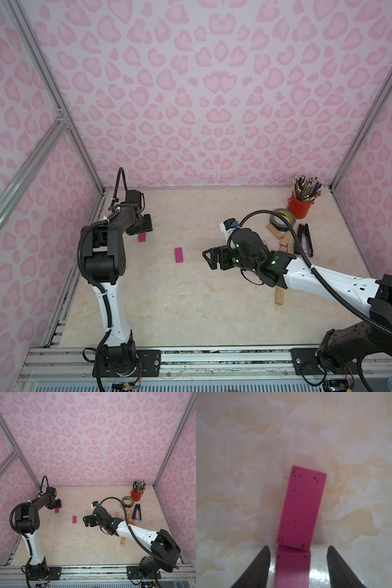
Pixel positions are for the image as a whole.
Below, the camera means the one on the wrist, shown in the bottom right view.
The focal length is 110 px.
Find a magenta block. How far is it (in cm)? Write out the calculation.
Position in the image: (292, 568)
Edge pixels: (275, 566), (309, 568)
Span in pixels = √((309 − 275)² + (568 − 566)²) = 34 px
Real span ≈ 2.5 cm
Depth = focal length × real span ÷ span in pixels = 110 × 2.5 ÷ 34 = 8.1 cm
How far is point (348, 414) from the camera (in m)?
0.097
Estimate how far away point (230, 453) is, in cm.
9.6
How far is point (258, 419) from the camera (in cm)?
9.5
